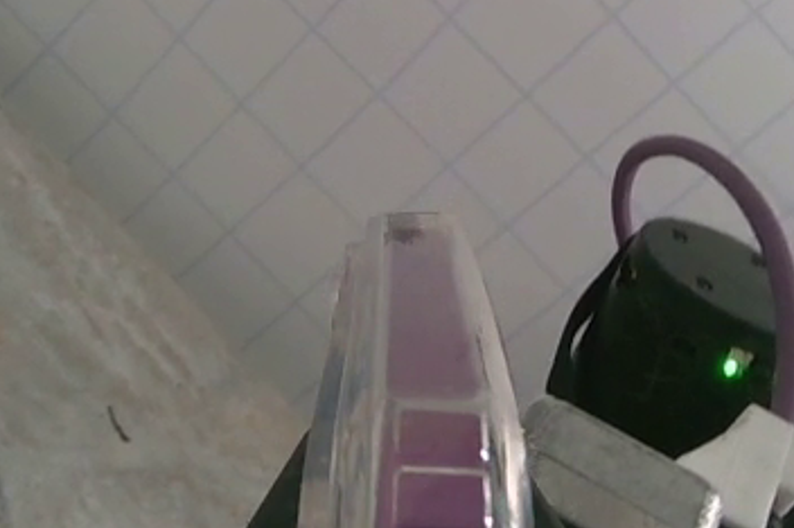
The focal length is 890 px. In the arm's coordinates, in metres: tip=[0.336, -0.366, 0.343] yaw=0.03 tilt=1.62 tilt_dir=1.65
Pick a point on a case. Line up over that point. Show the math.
Case: pixel (416, 479)
Going straight down, the gripper lands: below the picture
Offset right in the picture ≈ -0.015 m
Offset up in the picture ≈ -0.025 m (as if seen from straight overhead; perspective puts the point's pixel above the landing spot)
Picture right, in the arm's axes = (cos(yaw), sin(yaw)) = (cos(0.03), sin(0.03)) = (1.000, 0.030)
Picture up, in the arm's axes = (-sin(yaw), cos(yaw)) = (-0.030, 1.000)
Move = offset right × picture right + offset up × picture up = -0.015 × (1.000, 0.030) + (-0.025) × (-0.030, 1.000) = (-0.014, -0.025) m
New position = tip + move = (0.336, -0.366) + (-0.014, -0.025) = (0.322, -0.391) m
Distance to move = √((-0.014)² + (-0.025)²) = 0.029 m
Lined up already (within 0.02 m)? 0.029 ≥ 0.02, so no
